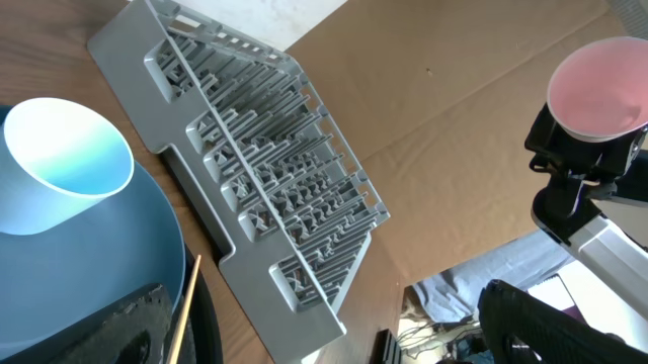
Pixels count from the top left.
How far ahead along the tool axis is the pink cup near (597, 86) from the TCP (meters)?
0.188 meters.
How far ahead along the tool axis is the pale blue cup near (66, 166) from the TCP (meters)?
0.166 meters.
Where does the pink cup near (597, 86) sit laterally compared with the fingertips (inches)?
8.3 inches right.
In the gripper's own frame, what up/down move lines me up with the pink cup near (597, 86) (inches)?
1.1 inches up.
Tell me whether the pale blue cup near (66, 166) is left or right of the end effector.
Left.
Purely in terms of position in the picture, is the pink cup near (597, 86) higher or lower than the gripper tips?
Higher.
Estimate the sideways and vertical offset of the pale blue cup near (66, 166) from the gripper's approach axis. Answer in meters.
0.206 meters left / 0.030 meters down.
